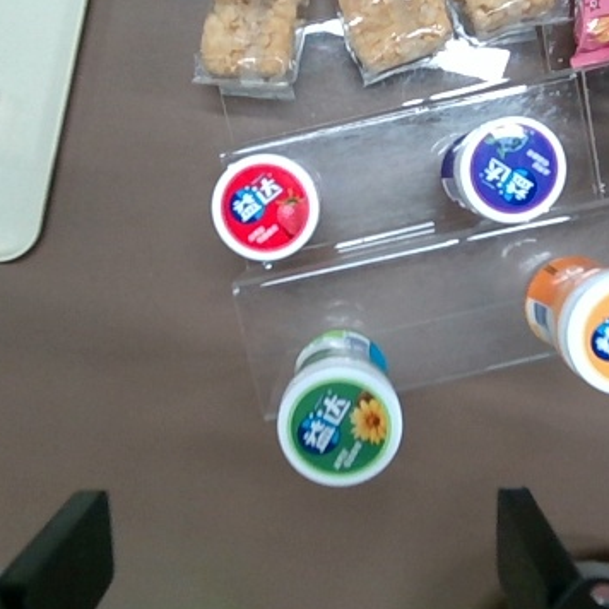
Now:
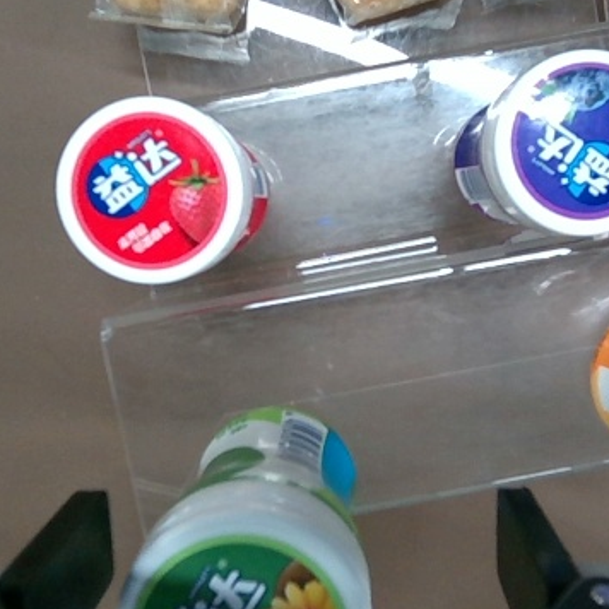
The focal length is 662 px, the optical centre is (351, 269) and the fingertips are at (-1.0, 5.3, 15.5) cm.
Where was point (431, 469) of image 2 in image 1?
[432, 365]
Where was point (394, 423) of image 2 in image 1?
[408, 337]
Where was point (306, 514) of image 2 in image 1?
[367, 371]
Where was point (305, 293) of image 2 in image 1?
[354, 262]
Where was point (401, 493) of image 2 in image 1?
[414, 380]
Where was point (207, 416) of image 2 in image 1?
[297, 339]
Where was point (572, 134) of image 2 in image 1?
[504, 165]
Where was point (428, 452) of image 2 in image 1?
[429, 354]
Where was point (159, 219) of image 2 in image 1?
[271, 223]
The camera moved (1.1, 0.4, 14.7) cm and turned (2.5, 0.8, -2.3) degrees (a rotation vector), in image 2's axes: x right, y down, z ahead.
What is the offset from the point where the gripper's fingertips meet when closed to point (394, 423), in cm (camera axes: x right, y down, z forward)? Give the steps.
Match in image 1: (408, 337)
Lens distortion: small
Without the rotation = (408, 337) rotated by (-2.5, -0.8, 2.3) degrees = (396, 368)
Shift in y = 368 - 423 = -55 px
Pixels from centre = 368 - 269 = 99 px
Depth = (focal length · move down - pixels from centre · move ahead) / shift = (662 · 0.4 - 99 · 14.7) / (-55) = (264.8 - 1455.3) / (-55) = -1190.5 / (-55) = 21.6 cm
Right of the camera = (x - centre x) · depth / focal length = (394 - 351) · 21.6 / 662 = 1.4 cm
Down from the camera = (y - centre y) · depth / focal length = (423 - 269) · 21.6 / 662 = 5.0 cm
From the fingertips = (right, down, depth) - fingertips = (1.4, 5.0, 21.6) - (-1.0, 5.3, 15.5) = (2.4, -0.3, 6.1) cm
Between the fingers? no
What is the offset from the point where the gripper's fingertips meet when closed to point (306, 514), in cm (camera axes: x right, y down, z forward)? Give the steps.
Match in image 1: (367, 371)
Lens distortion: small
Without the rotation = (367, 371) rotated by (-2.5, -0.8, 2.3) degrees = (353, 401)
Shift in y = 401 - 514 = -113 px
Pixels from centre = 401 - 269 = 132 px
Depth = (focal length · move down - pixels from centre · move ahead) / shift = (662 · 0.4 - 132 · 14.7) / (-113) = (264.8 - 1940.4) / (-113) = -1675.6 / (-113) = 14.8 cm
Right of the camera = (x - centre x) · depth / focal length = (306 - 351) · 14.8 / 662 = -1.0 cm
Down from the camera = (y - centre y) · depth / focal length = (514 - 269) · 14.8 / 662 = 5.5 cm
From the fingertips = (right, down, depth) - fingertips = (-1.0, 5.5, 14.8) - (-1.0, 5.3, 15.5) = (0.0, 0.2, -0.7) cm
Between the fingers? yes
